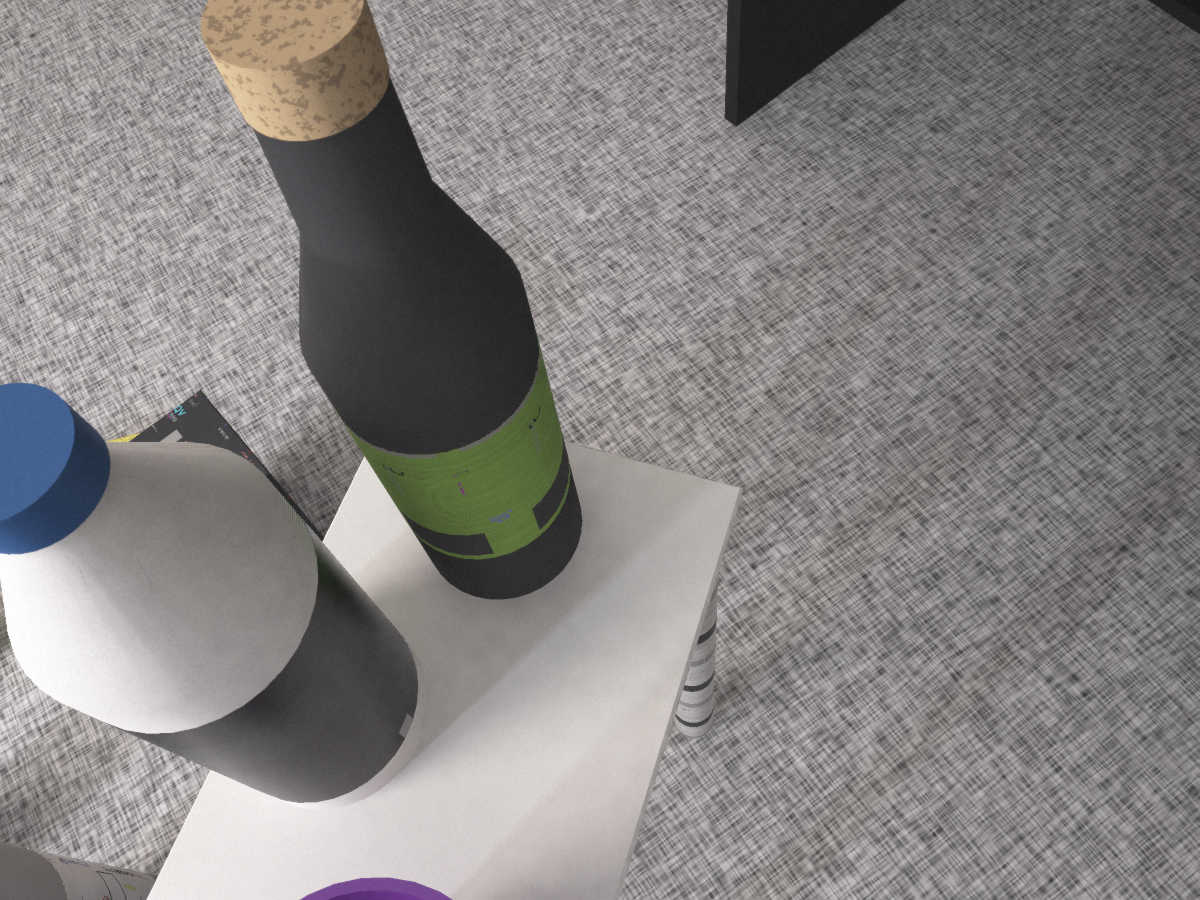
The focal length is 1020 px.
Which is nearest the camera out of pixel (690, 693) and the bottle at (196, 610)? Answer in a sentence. I'd say the bottle at (196, 610).
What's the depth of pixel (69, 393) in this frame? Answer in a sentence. It's 79.6 centimeters away.
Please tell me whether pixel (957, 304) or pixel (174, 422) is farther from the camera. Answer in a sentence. Pixel (957, 304) is more distant.
